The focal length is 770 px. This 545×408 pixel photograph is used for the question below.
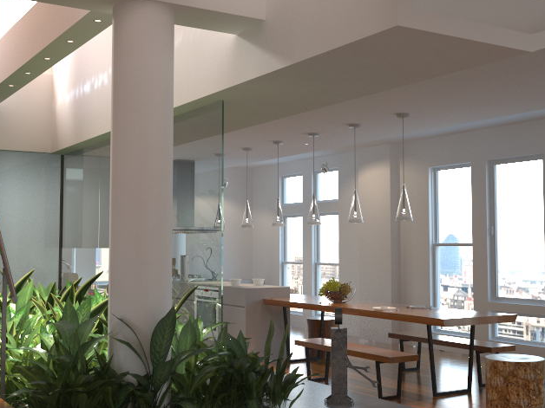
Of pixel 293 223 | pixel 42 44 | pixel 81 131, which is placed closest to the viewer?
pixel 42 44

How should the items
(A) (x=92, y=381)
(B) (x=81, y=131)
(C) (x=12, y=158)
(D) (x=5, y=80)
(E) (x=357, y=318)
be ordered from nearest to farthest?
(A) (x=92, y=381), (D) (x=5, y=80), (B) (x=81, y=131), (C) (x=12, y=158), (E) (x=357, y=318)

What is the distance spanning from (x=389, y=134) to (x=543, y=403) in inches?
134

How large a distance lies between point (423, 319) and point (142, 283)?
131 inches

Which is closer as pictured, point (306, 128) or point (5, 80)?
point (5, 80)

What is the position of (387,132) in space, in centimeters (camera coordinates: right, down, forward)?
(124, -77, 829)

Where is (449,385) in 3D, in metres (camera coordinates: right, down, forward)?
(1.65, 1.70, 7.20)

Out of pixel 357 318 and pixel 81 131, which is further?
pixel 357 318

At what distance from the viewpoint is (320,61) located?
402 cm

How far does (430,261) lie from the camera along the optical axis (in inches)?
391

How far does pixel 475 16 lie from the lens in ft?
12.5

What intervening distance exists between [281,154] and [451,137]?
87.0 inches

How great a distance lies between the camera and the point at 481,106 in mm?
6747

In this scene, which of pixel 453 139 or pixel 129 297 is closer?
pixel 129 297

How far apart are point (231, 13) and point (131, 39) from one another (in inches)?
23.4

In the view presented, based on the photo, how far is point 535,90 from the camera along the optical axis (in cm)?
604

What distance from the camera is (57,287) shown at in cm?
802

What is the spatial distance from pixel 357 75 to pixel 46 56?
2567 mm

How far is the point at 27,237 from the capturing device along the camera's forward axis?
788 centimetres

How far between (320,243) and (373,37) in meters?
8.75

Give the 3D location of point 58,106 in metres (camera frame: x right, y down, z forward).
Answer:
(-2.16, -0.99, 7.78)

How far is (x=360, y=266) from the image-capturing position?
10940mm

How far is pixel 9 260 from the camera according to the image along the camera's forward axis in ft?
25.5
